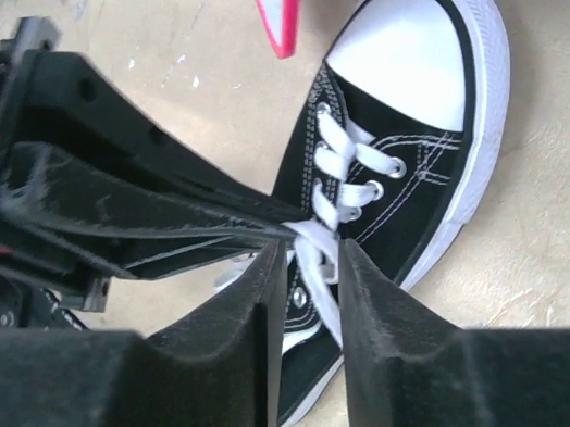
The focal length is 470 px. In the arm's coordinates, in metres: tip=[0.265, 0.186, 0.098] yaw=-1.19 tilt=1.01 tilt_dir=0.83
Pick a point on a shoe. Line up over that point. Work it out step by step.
Shoe: pixel (393, 150)
Where the gripper would land: (401, 229)
Error right in the image ~ 0.000 m
Error up in the image ~ 0.033 m
Image right, in the arm's axes = (cos(yaw), sin(yaw)) = (cos(-1.19), sin(-1.19)) = (0.372, -0.928)
Image up, in the arm's axes = (-sin(yaw), cos(yaw)) = (0.928, 0.372)
Move = error right * image right + error up * image up = 0.000 * (0.372, -0.928) + 0.033 * (0.928, 0.372) = (0.031, 0.012) m
New position = tip + move = (0.265, 0.186) + (0.031, 0.012) = (0.296, 0.198) m
Distance to move = sqrt(0.031**2 + 0.012**2) = 0.033 m
Lined up before moving (within 0.02 m)? 0.033 >= 0.02, so no
